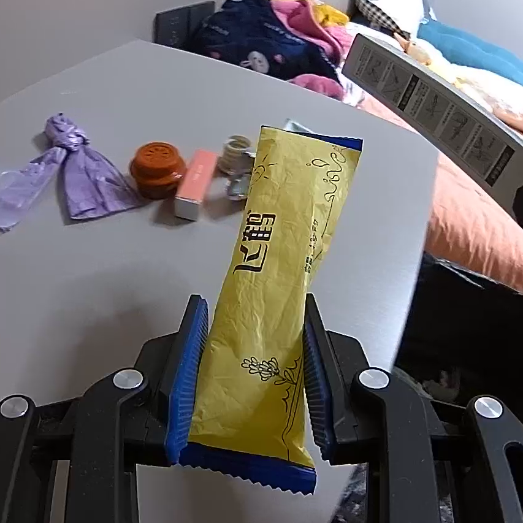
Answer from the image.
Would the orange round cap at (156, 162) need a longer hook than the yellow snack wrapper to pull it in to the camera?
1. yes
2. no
1.
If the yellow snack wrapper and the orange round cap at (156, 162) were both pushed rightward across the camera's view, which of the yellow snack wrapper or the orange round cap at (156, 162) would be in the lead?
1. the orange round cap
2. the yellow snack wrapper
2.
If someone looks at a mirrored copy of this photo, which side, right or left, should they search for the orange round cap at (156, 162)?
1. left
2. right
2.
